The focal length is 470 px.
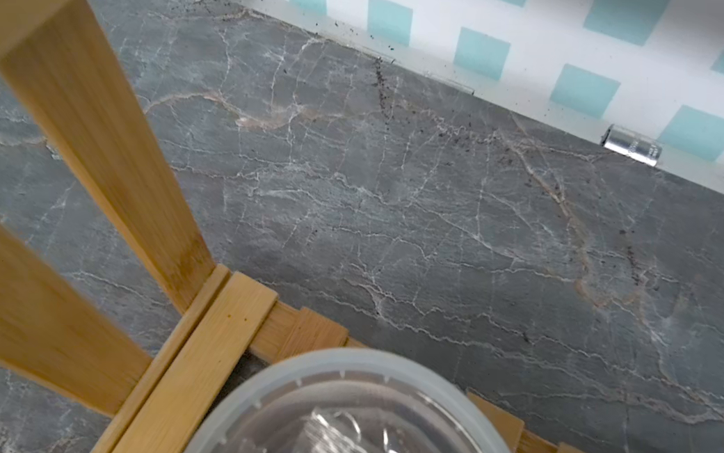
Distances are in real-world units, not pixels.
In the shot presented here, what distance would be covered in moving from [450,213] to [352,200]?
45 millimetres

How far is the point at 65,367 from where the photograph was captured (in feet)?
0.39

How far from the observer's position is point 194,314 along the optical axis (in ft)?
0.55

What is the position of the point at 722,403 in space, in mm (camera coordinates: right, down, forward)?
(135, 62, 178)

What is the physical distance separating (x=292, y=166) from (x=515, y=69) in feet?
0.49

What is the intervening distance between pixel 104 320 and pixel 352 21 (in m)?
0.25

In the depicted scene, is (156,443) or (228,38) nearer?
(156,443)

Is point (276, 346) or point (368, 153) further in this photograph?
point (368, 153)

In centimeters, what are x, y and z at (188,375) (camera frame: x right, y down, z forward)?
(-6.0, 4.8, 15.6)

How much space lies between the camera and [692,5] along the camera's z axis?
227 millimetres

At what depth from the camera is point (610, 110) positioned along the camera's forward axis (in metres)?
0.28

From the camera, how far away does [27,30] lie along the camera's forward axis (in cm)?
7.8

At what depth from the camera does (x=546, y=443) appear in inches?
5.94

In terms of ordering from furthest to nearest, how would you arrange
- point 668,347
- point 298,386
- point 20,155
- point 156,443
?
point 20,155
point 668,347
point 156,443
point 298,386

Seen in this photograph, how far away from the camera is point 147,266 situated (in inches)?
5.52

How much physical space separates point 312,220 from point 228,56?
0.12m

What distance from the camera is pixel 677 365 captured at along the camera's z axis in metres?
0.18

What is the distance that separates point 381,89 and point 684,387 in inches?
7.29

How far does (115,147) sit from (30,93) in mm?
24

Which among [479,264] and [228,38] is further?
[228,38]

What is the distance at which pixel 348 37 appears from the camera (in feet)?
1.00

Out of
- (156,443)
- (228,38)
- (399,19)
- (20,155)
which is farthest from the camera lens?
(399,19)

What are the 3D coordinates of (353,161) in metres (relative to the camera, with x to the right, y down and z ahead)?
(-0.005, -0.029, 0.231)
